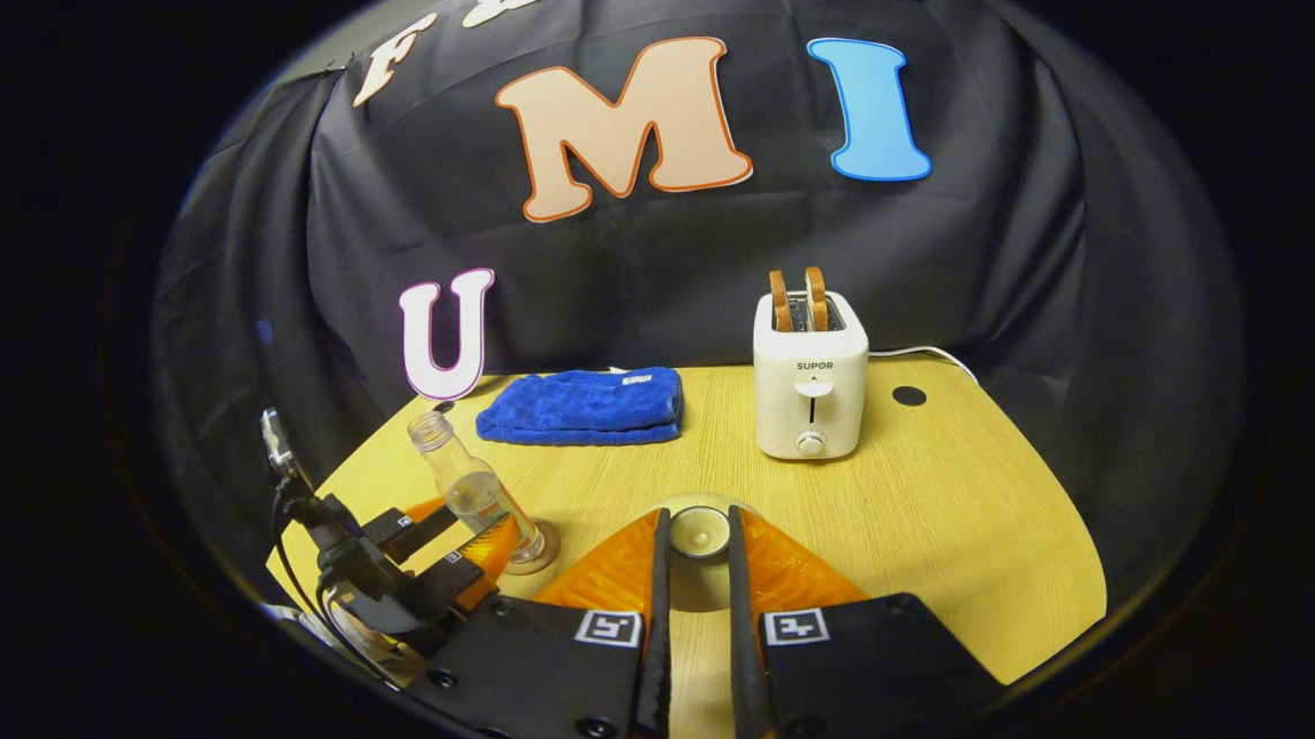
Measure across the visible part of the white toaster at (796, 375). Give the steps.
Physical size ≈ 11.8 cm
Endpoints: (754, 375), (864, 375)
Size in the image = 864 − 754 = 110 px
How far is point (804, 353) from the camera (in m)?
0.358
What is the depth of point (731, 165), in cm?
50.7
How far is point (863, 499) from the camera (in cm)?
34.6
